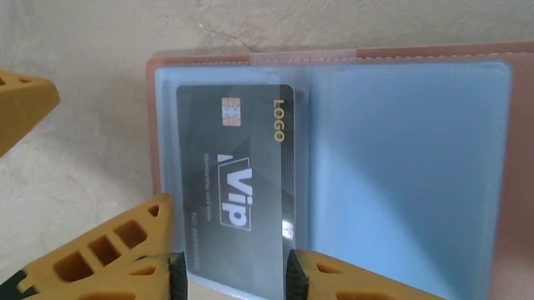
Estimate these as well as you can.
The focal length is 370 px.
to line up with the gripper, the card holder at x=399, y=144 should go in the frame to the left.
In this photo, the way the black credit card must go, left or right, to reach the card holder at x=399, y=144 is right.
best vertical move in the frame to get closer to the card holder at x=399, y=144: up
